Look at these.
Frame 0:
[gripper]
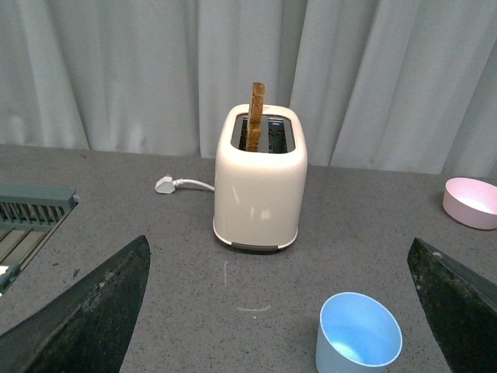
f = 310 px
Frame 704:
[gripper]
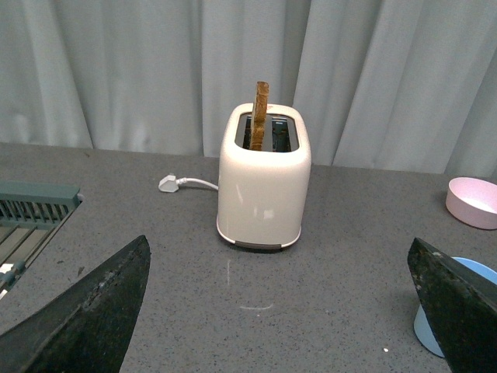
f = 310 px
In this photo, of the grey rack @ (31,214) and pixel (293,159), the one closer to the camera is pixel (293,159).
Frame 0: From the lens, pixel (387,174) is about 713 millimeters away.
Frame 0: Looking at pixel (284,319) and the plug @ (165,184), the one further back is the plug @ (165,184).
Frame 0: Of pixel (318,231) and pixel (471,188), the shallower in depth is pixel (318,231).
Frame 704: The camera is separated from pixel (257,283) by 432 millimeters.
